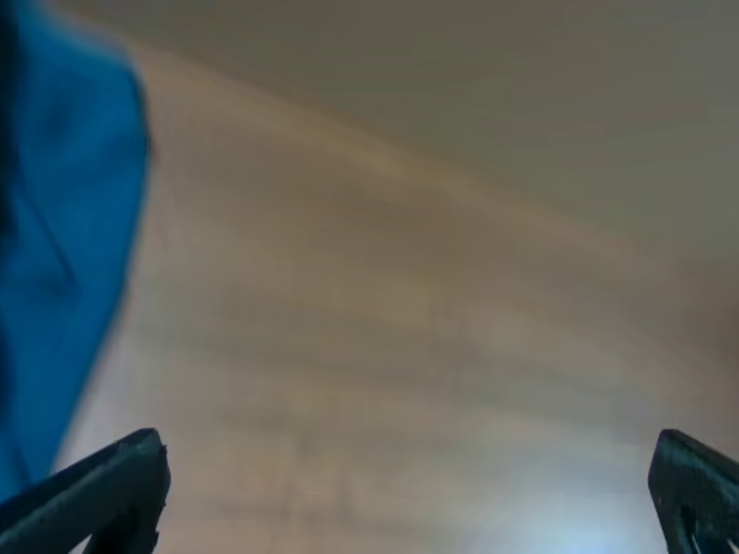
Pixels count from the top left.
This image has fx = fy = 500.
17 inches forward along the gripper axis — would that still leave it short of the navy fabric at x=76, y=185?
no
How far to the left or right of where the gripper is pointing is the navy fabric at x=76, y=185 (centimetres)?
left by 22.2
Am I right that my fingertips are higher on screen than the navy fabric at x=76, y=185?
no
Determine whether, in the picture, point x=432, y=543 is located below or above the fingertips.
below
